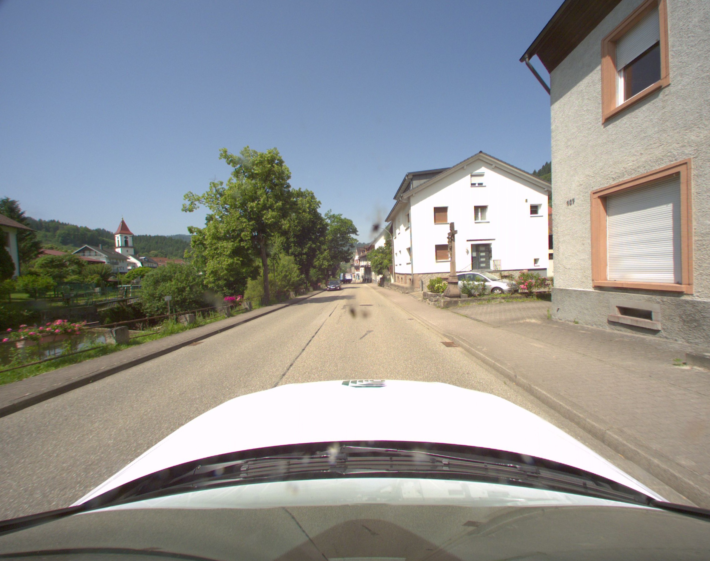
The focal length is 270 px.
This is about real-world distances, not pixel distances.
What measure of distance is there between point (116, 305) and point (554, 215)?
34053mm

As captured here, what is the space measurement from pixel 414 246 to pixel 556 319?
14164mm

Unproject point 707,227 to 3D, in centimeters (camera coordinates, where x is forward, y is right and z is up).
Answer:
(426, 558, 82)

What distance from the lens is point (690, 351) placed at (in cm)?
364

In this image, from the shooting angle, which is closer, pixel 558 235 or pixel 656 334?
pixel 656 334

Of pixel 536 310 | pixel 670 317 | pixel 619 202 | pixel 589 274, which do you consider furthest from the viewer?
pixel 536 310

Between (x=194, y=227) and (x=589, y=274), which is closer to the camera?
(x=589, y=274)

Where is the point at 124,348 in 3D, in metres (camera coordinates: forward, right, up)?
(6.57, -5.83, -1.70)

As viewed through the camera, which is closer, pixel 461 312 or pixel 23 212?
pixel 461 312

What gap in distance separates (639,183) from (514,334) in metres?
3.78

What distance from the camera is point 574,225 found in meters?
6.80

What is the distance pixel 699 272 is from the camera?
4.38 metres

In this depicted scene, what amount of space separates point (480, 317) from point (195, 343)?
8.95 meters

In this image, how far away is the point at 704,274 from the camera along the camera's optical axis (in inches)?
170

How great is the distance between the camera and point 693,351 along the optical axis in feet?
11.9

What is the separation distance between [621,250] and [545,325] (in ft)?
7.54

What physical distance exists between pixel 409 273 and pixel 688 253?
1855cm

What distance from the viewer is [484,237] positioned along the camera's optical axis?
21.1 metres

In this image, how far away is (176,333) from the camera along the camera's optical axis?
27.8 ft

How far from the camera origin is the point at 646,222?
5317 mm

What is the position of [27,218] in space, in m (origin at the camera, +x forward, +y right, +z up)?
(56.00, -70.14, 12.62)

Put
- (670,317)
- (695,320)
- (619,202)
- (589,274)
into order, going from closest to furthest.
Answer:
1. (695,320)
2. (670,317)
3. (619,202)
4. (589,274)

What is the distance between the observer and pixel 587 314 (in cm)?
649
